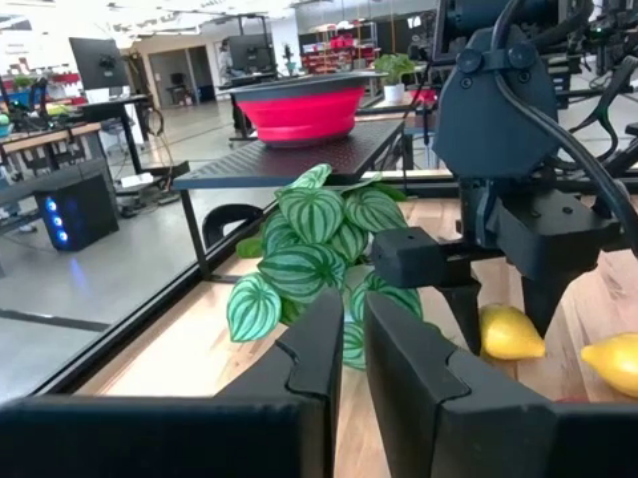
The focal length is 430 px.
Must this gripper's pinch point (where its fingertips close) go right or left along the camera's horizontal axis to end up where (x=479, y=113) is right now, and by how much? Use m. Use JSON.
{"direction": "right", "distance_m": 0.077}

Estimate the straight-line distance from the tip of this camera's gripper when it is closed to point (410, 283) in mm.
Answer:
200

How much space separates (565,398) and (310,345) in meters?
0.305

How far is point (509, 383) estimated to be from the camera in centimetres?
6.2

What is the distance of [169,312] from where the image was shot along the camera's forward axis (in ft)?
1.609

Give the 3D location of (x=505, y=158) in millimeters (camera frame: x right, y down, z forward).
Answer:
(101, -43, 233)

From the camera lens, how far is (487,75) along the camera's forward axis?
226mm

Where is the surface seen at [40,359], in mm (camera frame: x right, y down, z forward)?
(-1351, 583, 2047)

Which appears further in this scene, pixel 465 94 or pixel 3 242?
pixel 3 242

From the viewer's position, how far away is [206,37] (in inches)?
180.71

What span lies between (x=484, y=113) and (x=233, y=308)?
0.251 meters

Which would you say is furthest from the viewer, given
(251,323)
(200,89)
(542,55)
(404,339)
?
(200,89)

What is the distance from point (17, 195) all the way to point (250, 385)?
3993 millimetres

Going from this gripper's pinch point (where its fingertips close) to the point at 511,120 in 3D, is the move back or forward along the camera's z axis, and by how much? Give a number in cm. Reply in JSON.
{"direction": "forward", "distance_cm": 11.7}

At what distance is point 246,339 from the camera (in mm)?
361

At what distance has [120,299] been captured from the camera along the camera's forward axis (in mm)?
2565

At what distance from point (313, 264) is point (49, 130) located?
3.467 metres

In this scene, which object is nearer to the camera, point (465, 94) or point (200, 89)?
point (465, 94)

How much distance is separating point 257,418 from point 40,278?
11.722 feet

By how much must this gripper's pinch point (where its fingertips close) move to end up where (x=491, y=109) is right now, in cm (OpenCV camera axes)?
(8.2, -8.9, 11.9)

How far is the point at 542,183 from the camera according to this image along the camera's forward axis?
301 millimetres

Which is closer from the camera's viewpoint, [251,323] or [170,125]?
[251,323]

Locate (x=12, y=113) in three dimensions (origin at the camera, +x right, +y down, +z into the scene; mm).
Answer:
(-2255, -924, 3116)

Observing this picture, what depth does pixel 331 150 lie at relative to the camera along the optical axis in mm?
538

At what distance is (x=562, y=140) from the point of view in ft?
0.713

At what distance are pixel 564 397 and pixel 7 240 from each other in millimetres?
4694

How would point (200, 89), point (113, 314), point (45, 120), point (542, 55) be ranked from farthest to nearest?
1. point (200, 89)
2. point (45, 120)
3. point (113, 314)
4. point (542, 55)
